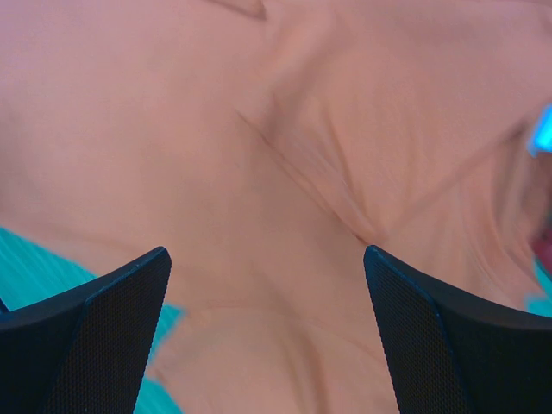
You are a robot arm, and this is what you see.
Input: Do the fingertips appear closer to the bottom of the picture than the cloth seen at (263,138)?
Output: Yes.
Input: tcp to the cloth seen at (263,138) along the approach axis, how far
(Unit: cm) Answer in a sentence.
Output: Moving straight along its axis, the tool tip reaches the level of the cloth seen at (263,138) after 12.0 cm.
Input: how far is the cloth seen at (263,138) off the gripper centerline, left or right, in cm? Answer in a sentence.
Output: Relative to the jaws, the side-to-side position of the cloth seen at (263,138) is 0.4 cm to the left.
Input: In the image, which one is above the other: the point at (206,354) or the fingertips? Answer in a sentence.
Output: The fingertips appear above the point at (206,354) in the image.
